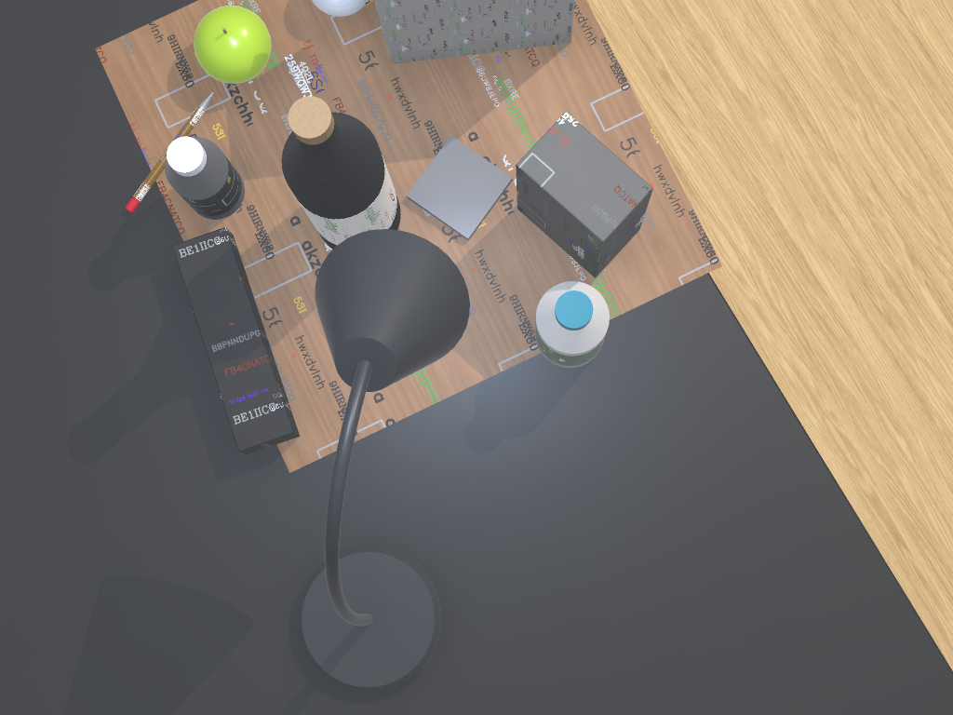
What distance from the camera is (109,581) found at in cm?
133.0

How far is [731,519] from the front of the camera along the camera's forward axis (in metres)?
1.318

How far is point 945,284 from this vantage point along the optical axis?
2.104 meters

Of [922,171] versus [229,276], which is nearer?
[229,276]

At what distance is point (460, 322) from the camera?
41.34 inches

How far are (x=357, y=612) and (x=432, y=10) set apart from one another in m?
0.503

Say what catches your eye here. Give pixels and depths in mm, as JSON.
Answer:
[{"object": "bottle", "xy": [338, 172], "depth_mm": 1141}]

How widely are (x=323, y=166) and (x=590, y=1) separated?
1.138 m

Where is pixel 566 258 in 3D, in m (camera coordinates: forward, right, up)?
(1.353, 0.079, 0.087)

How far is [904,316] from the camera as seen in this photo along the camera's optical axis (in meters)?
2.100

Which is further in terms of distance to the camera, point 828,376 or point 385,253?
point 828,376

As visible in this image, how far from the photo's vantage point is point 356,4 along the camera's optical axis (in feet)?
4.439

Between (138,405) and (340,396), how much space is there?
0.582ft

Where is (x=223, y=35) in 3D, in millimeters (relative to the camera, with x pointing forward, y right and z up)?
(1326, -217, 276)

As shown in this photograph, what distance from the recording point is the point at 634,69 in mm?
2159

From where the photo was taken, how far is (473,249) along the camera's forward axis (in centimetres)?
135.7

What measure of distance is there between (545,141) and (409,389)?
0.860ft

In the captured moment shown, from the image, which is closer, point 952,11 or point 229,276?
point 229,276
